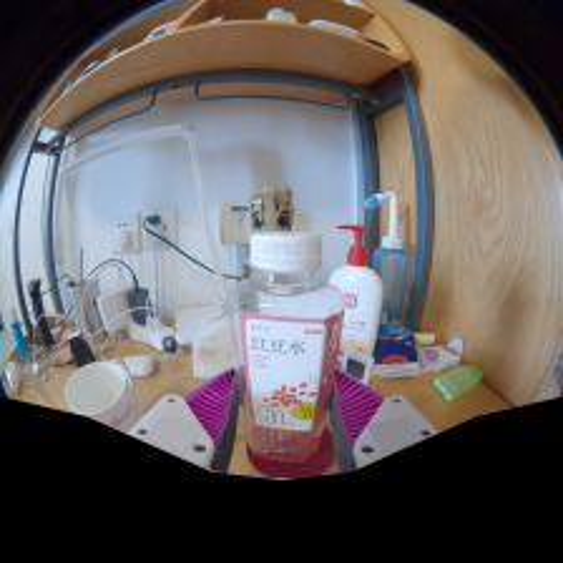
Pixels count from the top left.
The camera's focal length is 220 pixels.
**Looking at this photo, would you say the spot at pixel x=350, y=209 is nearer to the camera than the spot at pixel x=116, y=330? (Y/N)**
N.

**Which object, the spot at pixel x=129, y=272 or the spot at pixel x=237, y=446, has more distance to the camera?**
spot at pixel x=129, y=272

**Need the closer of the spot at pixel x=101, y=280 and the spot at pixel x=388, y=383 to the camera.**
spot at pixel x=388, y=383

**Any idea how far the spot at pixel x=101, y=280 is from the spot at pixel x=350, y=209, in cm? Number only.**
61.8

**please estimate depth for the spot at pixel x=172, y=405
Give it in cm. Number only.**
8.5

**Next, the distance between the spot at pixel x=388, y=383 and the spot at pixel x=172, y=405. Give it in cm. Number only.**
26.4

